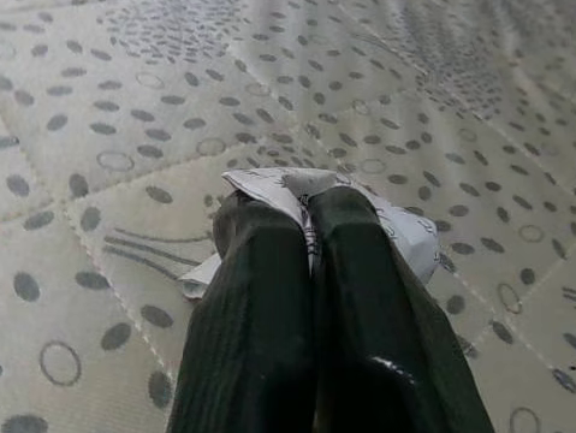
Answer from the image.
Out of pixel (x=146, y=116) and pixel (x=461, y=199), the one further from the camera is pixel (x=461, y=199).
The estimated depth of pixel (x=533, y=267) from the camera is 19.1 centimeters.
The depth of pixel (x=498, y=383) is 15.2 centimeters.
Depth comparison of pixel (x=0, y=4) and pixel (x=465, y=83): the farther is pixel (x=465, y=83).
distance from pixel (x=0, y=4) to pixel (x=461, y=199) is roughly 20.6 centimeters
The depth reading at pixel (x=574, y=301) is 18.6 centimeters.
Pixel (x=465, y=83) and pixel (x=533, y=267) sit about 12.4 centimeters from each other.
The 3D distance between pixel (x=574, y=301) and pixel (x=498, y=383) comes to 5.7 centimeters.
